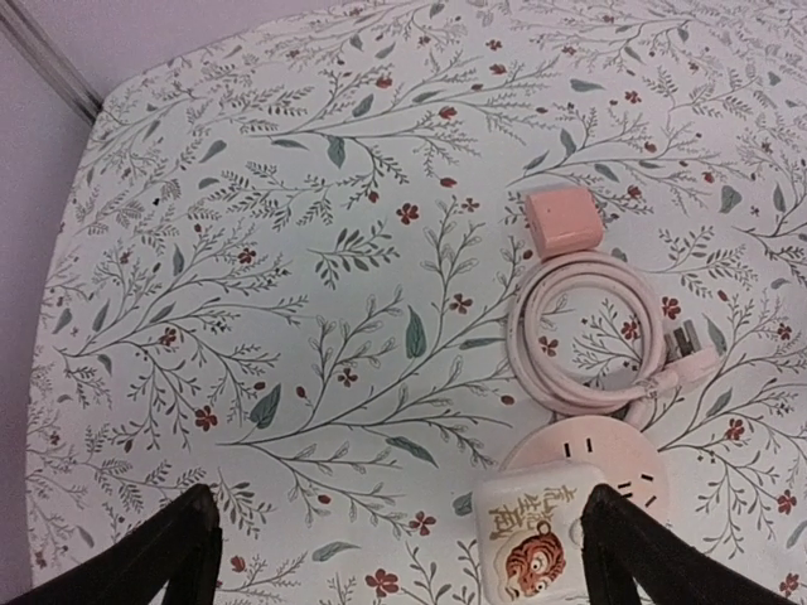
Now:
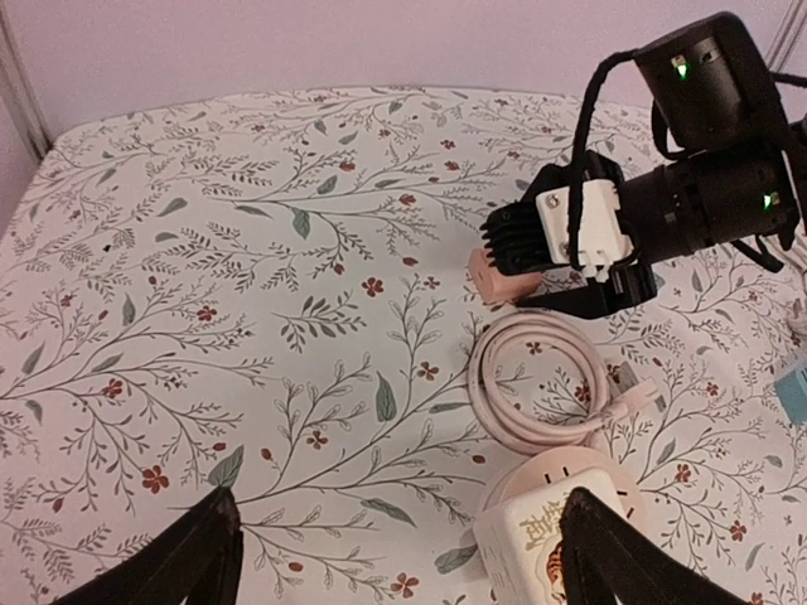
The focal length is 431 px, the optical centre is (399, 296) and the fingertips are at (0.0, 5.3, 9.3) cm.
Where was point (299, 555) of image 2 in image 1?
[328, 488]
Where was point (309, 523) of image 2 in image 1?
[338, 459]
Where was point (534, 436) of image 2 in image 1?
[568, 396]
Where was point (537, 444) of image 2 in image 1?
[571, 404]
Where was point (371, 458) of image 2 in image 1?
[398, 395]
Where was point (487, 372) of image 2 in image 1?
[529, 322]
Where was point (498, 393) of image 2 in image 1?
[537, 344]
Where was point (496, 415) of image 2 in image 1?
[531, 366]
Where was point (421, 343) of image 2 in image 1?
[456, 273]
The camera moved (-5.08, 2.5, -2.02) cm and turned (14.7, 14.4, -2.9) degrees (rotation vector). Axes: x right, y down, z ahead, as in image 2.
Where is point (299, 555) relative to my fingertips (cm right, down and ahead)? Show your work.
Same point in image 1: (328, 488)
Lens distortion: noticeable, but triangulation still works here
With the camera's turn undone = (328, 488) rotated by (-14.7, -14.4, 2.9) degrees = (168, 661)
Parallax in x = 168 - 299 = -131 px
Pixels from centre = 168 - 399 = -231 px
Depth = (focal length * move right - pixels from centre * move ahead) / parallax = (431 * (-5.08) - (-231) * (-2.02)) / (-131) = (-2189.48 - 466.62) / (-131) = -2656.1 / (-131) = 20.3 cm
Right of the camera ≈ -5.5 cm
Down from the camera ≈ 14.2 cm
From the fingertips = (right, down, depth) - fingertips = (-5.5, 14.2, 20.3) - (0.0, 5.3, 9.3) = (-5.5, 8.9, 11.0) cm
If I closed now, would that point be between the fingertips? no
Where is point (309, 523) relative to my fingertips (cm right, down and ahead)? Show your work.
Same point in image 1: (338, 459)
Lens distortion: noticeable, but triangulation still works here
With the camera's turn undone = (338, 459) rotated by (-14.7, -14.4, 2.9) degrees = (187, 616)
Parallax in x = 187 - 309 = -122 px
Pixels from centre = 187 - 399 = -212 px
Depth = (focal length * move right - pixels from centre * move ahead) / parallax = (431 * (-5.08) - (-212) * (-2.02)) / (-122) = (-2189.48 - 428.24) / (-122) = -2617.72 / (-122) = 21.5 cm
Right of the camera ≈ -5.0 cm
Down from the camera ≈ 12.7 cm
From the fingertips = (right, down, depth) - fingertips = (-5.0, 12.7, 21.5) - (0.0, 5.3, 9.3) = (-5.0, 7.4, 12.2) cm
If I closed now, would that point be between the fingertips? no
